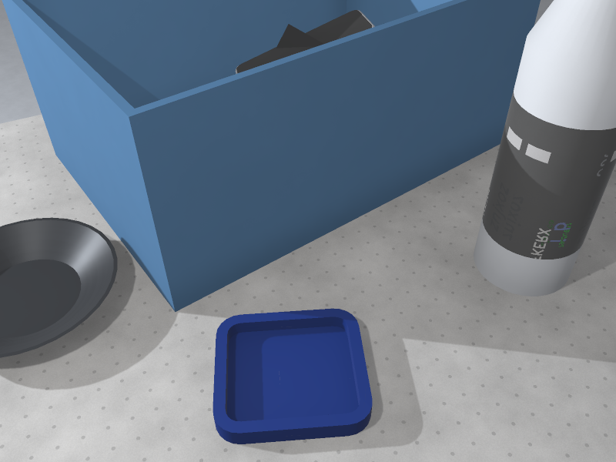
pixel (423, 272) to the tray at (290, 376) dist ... 14.5 cm
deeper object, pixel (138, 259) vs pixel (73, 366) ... pixel (138, 259)
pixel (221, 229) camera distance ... 43.8 cm
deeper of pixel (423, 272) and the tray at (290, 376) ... pixel (423, 272)
